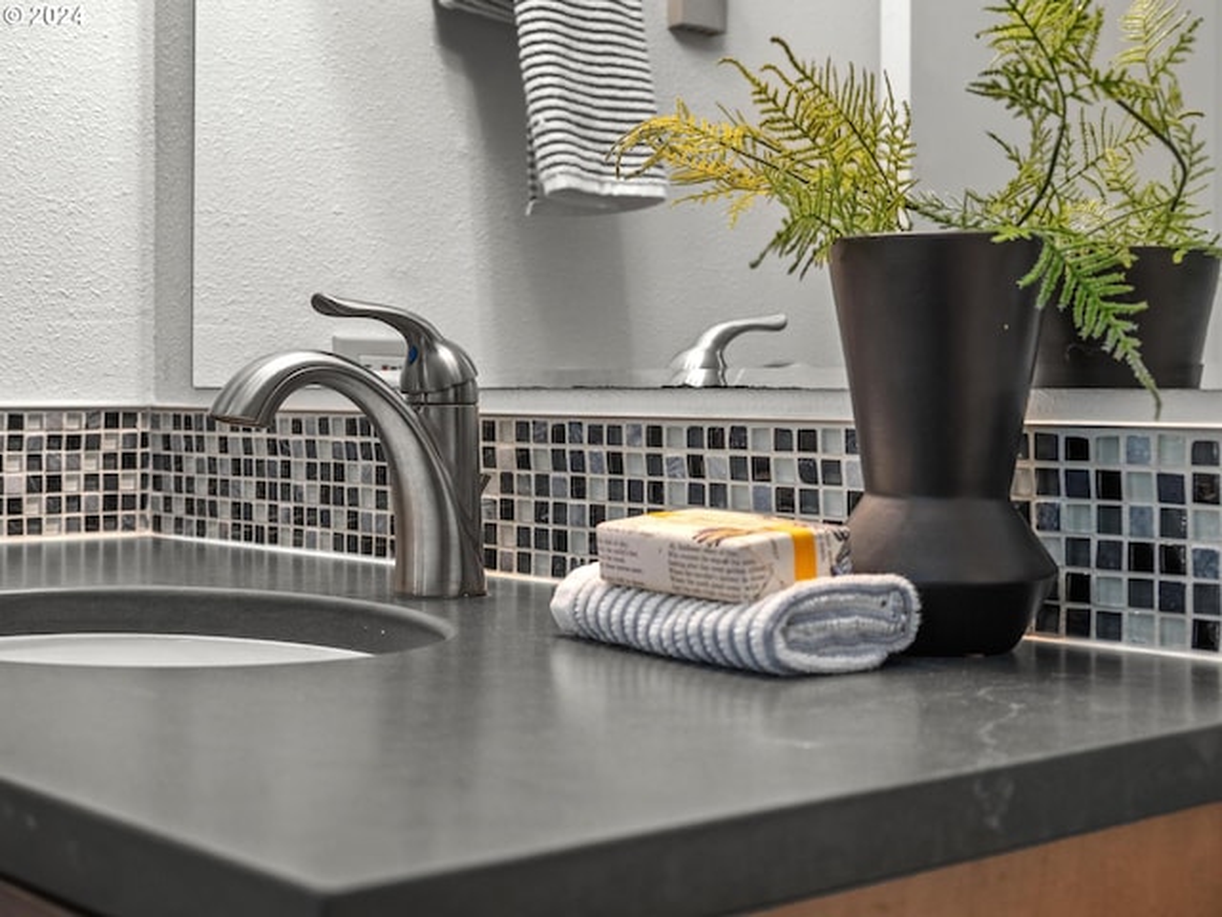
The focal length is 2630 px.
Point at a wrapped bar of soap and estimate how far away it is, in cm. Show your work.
Location: (718, 553)
Edges: (598, 553), (848, 553)
Size in pixels = 848 - 598 = 250 px
True size: about 11.3 cm
Distance = focal length * true size / size in pixels = 2630 * 11.3 / 250 = 118.9 cm
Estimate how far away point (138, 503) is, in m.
1.864
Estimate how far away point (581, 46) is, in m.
1.530
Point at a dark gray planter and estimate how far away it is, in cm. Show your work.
Location: (942, 428)
Edges: (923, 234), (969, 654)
Size in pixels = sqrt((969 - 923)^2 + (654 - 234)^2) = 423 px
True size: about 19.1 cm
Distance = focal length * true size / size in pixels = 2630 * 19.1 / 423 = 118.8 cm
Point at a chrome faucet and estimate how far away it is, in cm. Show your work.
Location: (403, 432)
Edges: (312, 298), (484, 589)
Size in pixels = sqrt((484 - 312)^2 + (589 - 298)^2) = 338 px
True size: about 18.5 cm
Distance = focal length * true size / size in pixels = 2630 * 18.5 / 338 = 143.9 cm
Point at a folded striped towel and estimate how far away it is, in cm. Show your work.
Location: (755, 625)
Edges: (552, 614), (919, 625)
Size in pixels = sqrt((919 - 552)^2 + (625 - 614)^2) = 367 px
True size: about 16.4 cm
Distance = focal length * true size / size in pixels = 2630 * 16.4 / 367 = 117.5 cm
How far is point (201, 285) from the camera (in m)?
1.837
